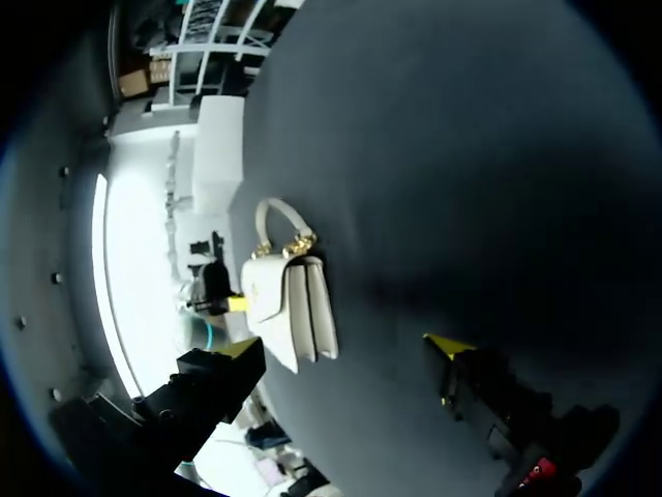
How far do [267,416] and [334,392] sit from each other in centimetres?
323.4

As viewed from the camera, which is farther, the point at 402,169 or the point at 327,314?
the point at 327,314

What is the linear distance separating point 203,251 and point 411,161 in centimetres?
222.6

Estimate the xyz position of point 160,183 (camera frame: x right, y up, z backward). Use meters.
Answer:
(-2.445, 0.985, -2.078)

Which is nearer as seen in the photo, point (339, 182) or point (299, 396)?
point (339, 182)

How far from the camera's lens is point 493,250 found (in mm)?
102

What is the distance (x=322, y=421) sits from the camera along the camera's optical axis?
334 mm

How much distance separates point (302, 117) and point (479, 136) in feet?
0.757

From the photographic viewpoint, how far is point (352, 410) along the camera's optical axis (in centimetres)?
24.0

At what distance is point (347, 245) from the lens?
0.677ft

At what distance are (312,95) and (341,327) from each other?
0.283 meters

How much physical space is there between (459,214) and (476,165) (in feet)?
0.106

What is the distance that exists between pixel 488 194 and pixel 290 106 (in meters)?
0.305

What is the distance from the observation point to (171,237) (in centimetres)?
160.4

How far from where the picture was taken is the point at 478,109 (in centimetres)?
8.9

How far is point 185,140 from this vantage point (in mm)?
2325

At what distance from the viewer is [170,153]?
1546 millimetres

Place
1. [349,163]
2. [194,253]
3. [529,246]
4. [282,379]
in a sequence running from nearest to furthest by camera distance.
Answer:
[529,246] < [349,163] < [282,379] < [194,253]

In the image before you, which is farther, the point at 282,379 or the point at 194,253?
the point at 194,253

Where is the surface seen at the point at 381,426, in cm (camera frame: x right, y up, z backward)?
(4.5, -19.7, -19.7)

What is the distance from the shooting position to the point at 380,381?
19.2 cm

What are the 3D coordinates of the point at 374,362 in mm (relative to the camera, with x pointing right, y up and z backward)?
(32, -103, -195)

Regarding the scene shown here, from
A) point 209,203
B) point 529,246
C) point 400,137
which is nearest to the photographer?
point 529,246
